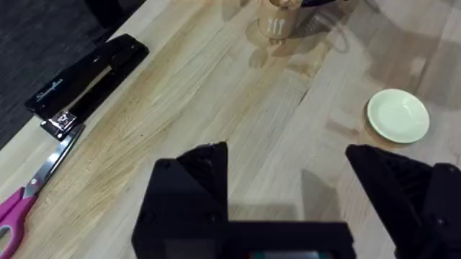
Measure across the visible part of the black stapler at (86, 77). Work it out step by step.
Actual size ≈ 6.1 cm
Endpoints: (75, 64), (104, 99)
Size in the image = √((104 − 75)² + (99 − 64)²) = 45 px
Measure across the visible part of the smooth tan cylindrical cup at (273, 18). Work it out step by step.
Actual size ≈ 5.6 cm
Endpoints: (258, 15), (295, 24)
Size in the image = √((295 − 258)² + (24 − 15)²) = 38 px
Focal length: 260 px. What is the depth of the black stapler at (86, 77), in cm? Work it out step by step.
Depth = focal length × actual size ÷ size in the image = 260 × 6.1 ÷ 45 = 35.2 cm
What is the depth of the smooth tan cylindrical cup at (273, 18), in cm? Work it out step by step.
Depth = focal length × actual size ÷ size in the image = 260 × 5.6 ÷ 38 = 38.3 cm
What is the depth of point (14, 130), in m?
1.301
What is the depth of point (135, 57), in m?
0.399
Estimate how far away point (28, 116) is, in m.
1.329
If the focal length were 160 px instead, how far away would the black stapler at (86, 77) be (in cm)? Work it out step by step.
Depth = focal length × actual size ÷ size in the image = 160 × 6.1 ÷ 45 = 21.7 cm
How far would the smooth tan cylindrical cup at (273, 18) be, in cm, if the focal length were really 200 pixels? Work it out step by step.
Depth = focal length × actual size ÷ size in the image = 200 × 5.6 ÷ 38 = 29.5 cm
